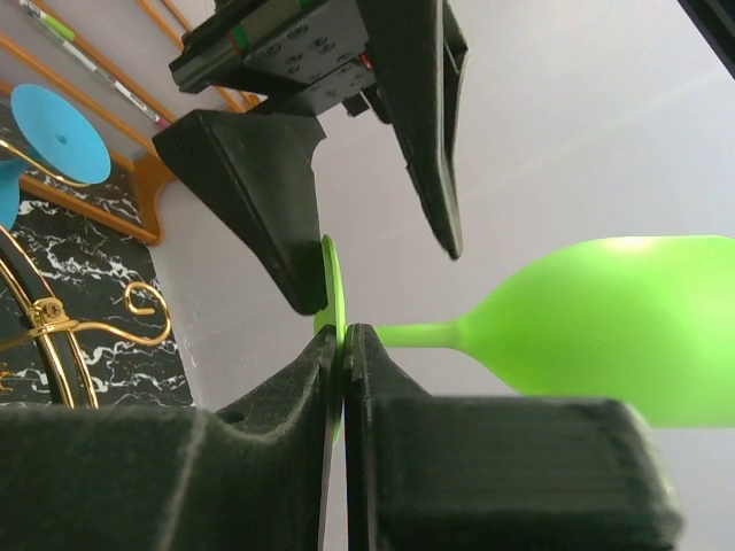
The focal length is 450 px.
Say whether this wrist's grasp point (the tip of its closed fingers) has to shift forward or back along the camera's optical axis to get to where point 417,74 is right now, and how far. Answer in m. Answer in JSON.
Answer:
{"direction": "back", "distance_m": 0.028}

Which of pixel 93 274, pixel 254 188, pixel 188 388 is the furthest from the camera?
pixel 188 388

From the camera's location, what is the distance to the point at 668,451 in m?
0.591

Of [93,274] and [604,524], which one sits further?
[93,274]

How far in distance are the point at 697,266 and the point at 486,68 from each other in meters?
0.686

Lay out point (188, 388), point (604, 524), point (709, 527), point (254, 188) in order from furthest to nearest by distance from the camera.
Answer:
point (188, 388) → point (709, 527) → point (254, 188) → point (604, 524)

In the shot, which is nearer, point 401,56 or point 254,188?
point 401,56

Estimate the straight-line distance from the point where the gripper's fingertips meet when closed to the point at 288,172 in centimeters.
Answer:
6.9

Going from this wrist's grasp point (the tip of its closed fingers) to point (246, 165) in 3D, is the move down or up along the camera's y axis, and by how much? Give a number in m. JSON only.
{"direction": "up", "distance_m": 0.055}

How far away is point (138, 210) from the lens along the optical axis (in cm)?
84.2

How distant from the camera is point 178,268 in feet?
2.717

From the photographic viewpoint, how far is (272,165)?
0.168m

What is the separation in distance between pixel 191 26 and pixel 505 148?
52.4cm

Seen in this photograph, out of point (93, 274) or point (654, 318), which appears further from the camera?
point (93, 274)

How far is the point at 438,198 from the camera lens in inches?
5.11

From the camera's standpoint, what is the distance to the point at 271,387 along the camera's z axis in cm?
9.0

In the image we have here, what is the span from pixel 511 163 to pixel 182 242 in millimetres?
597

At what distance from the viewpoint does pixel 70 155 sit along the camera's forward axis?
31.7 centimetres

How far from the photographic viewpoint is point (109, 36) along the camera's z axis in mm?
657

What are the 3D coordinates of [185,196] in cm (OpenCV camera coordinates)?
(-34.6, -15.7, 85.2)

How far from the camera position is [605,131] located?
0.682 metres

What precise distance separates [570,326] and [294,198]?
0.362 ft

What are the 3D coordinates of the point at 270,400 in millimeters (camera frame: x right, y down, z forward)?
(-18, 22, 82)

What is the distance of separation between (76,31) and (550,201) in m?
0.729

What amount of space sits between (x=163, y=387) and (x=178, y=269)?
22.8 cm

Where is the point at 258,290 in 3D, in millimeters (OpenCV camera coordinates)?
(-190, 20, 787)

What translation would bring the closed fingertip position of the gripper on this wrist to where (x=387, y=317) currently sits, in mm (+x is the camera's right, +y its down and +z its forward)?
(39, 43, 576)
